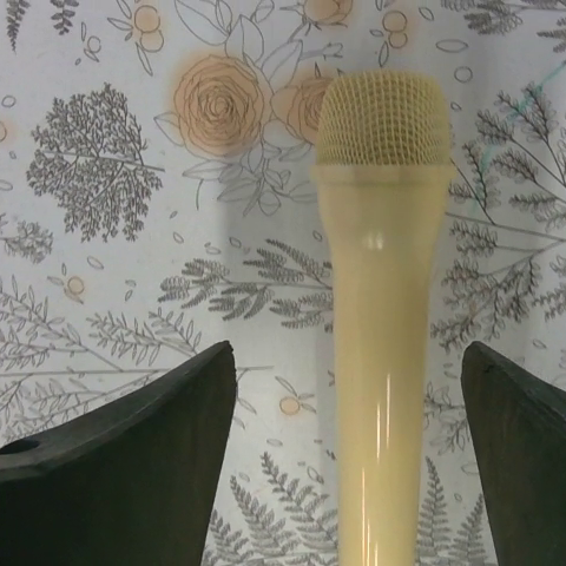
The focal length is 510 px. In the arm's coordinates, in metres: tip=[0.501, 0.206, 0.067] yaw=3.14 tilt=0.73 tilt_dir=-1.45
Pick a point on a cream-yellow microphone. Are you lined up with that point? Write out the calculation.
Cream-yellow microphone: pixel (381, 173)
Where the gripper would land if lowered straight down: (357, 330)
Offset right in the image ≈ 0.009 m
Offset up in the image ≈ 0.052 m
Image right, in the arm's axes = (cos(yaw), sin(yaw)) = (cos(3.14), sin(3.14)) = (-1.000, 0.002)
Image up, in the arm's axes = (-sin(yaw), cos(yaw)) = (-0.002, -1.000)
Move = offset right · image right + offset up · image up = 0.009 · (-1.000, 0.002) + 0.052 · (-0.002, -1.000) = (-0.009, -0.052) m
New position = tip + move = (0.501, 0.206) + (-0.009, -0.052) = (0.492, 0.154) m
Length of the move = √((-0.009)² + (-0.052)²) = 0.053 m
Lined up (within 0.02 m)? 0.053 ≥ 0.02, so no
